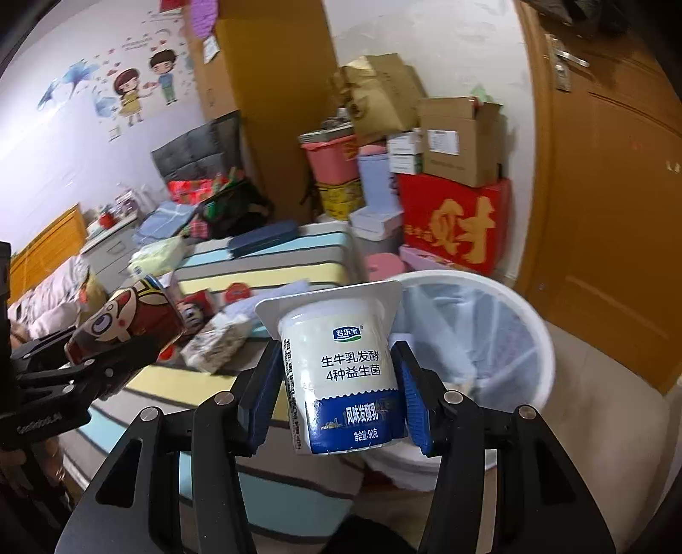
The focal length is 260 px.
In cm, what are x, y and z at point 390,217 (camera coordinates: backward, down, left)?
(-98.8, -25.4, -21.8)

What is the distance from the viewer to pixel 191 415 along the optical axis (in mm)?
67

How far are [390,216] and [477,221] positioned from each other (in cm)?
36.1

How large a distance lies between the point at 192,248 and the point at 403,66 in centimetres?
90.2

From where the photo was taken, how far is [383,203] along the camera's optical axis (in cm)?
101.9

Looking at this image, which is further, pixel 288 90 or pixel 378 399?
pixel 288 90

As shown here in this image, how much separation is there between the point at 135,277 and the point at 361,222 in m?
0.845

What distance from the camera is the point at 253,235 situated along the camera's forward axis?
48.8 cm

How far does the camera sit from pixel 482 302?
296 mm

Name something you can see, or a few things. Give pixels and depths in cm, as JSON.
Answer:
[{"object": "white bin", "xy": [528, 324], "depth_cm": 22.8}]

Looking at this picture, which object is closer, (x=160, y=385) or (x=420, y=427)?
(x=420, y=427)

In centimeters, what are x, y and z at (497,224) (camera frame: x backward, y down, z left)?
(-68.9, -18.3, -50.7)

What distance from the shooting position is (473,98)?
1.639ft

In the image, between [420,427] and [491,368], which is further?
[491,368]

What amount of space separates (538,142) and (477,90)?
0.795ft

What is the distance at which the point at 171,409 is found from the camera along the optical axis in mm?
225

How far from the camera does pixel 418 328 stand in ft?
1.149

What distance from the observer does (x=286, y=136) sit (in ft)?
3.361
